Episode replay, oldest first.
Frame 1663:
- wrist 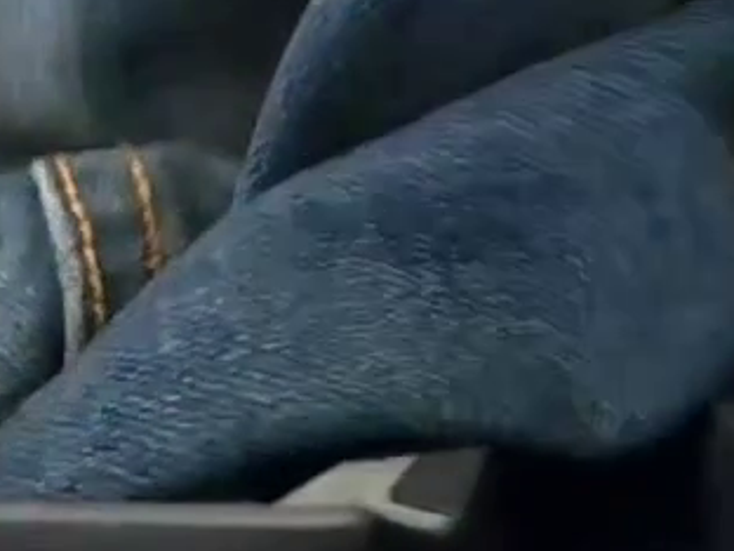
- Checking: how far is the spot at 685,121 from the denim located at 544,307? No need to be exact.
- approximately 3 cm
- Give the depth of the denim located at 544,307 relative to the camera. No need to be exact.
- approximately 8 cm
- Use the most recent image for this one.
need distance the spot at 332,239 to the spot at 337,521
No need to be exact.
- approximately 5 cm
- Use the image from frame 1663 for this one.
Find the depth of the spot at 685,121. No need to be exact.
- approximately 8 cm
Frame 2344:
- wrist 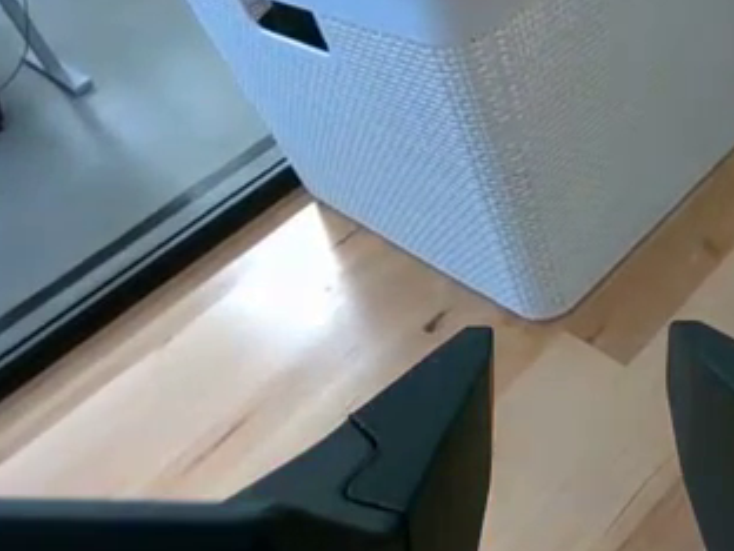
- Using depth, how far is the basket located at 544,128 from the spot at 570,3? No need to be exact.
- approximately 6 cm
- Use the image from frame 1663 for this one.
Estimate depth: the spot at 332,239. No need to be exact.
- approximately 8 cm
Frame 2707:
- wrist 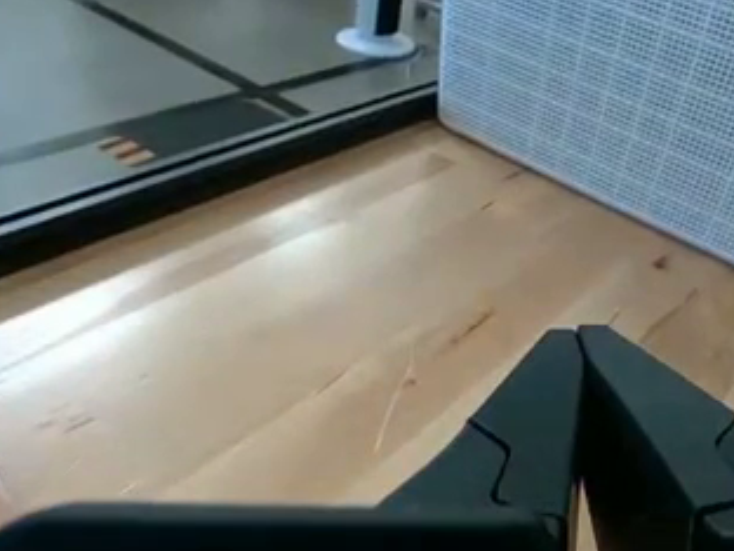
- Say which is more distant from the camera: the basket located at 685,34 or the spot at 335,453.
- the basket located at 685,34
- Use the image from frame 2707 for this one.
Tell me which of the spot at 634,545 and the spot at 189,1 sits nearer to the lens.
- the spot at 634,545
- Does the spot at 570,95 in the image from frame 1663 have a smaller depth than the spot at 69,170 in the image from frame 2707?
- yes
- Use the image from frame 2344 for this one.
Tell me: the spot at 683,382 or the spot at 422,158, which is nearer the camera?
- the spot at 683,382
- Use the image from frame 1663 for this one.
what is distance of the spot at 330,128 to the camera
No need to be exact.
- approximately 10 cm
